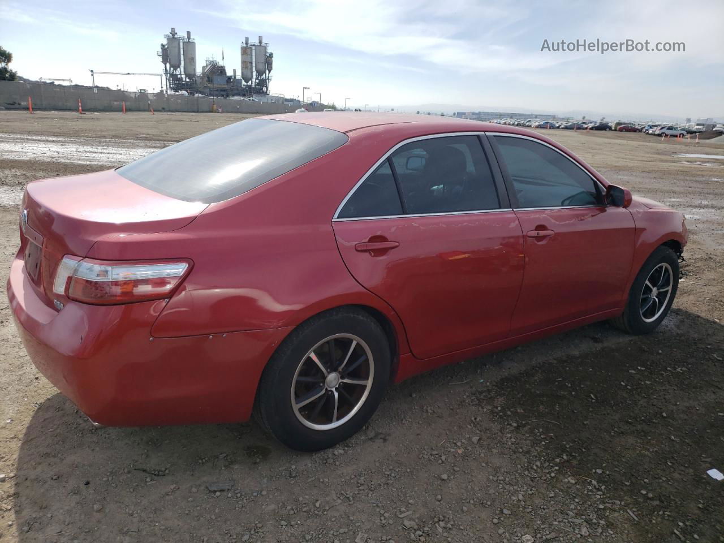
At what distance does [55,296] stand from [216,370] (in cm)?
74

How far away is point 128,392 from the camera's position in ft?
7.30

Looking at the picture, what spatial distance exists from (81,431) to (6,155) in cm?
1221

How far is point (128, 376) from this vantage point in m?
2.19

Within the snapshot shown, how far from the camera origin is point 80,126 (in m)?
23.5

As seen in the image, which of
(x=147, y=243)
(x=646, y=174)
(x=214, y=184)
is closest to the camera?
(x=147, y=243)

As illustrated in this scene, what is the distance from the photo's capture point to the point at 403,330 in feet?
9.55

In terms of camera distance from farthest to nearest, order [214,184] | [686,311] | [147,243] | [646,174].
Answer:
[646,174] → [686,311] → [214,184] → [147,243]

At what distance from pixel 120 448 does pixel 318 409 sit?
1023 millimetres

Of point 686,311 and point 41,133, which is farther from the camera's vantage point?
point 41,133

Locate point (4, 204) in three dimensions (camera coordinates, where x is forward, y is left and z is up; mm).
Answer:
(7555, 4956, 930)

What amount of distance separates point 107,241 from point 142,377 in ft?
1.86

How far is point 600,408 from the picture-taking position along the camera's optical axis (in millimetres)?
3391

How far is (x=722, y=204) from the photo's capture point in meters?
11.2

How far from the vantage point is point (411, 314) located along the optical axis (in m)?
2.90

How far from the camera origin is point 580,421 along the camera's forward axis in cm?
322

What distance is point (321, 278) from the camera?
2508 mm

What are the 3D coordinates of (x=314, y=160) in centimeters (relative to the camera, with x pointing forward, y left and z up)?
(271, 24, 55)

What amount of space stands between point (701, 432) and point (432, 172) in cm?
219

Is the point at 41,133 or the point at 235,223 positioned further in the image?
the point at 41,133

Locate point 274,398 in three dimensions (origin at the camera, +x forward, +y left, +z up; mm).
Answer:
(2518, 407, -587)

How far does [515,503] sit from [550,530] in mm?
193

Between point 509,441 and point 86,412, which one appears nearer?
point 86,412
